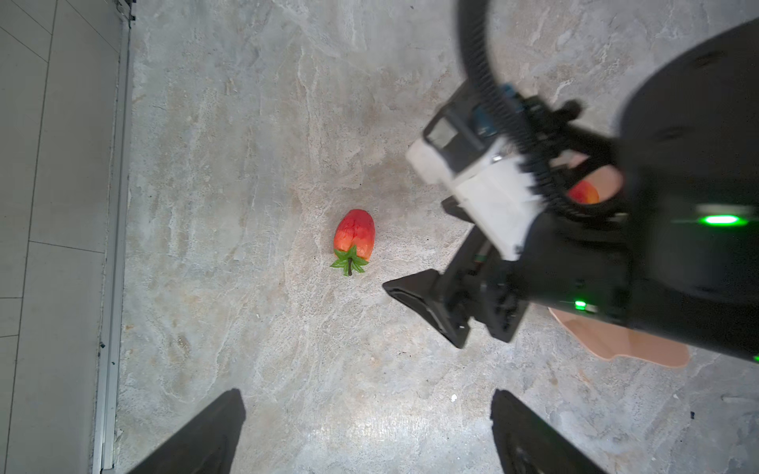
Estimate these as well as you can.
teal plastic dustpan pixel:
teal plastic dustpan not visible
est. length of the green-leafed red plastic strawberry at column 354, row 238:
3.1 inches
